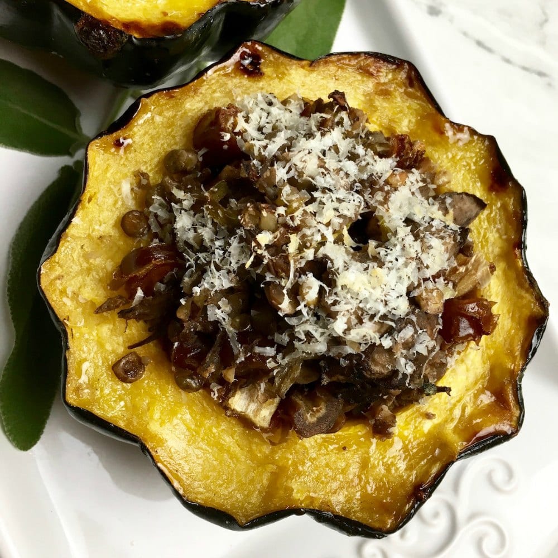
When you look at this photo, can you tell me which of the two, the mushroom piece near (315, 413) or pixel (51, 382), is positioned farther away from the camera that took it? pixel (51, 382)
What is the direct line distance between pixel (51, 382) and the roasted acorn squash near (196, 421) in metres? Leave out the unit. 0.051
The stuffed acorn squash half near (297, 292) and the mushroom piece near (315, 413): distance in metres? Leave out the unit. 0.030
